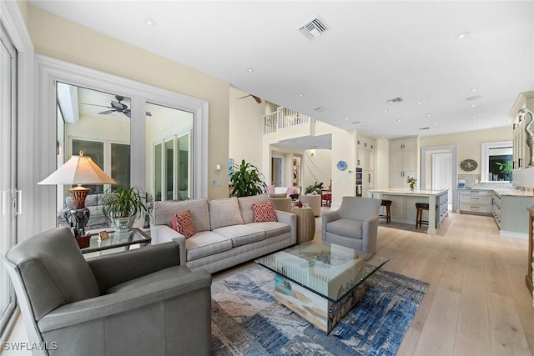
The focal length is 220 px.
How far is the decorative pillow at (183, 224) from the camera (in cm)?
270.1
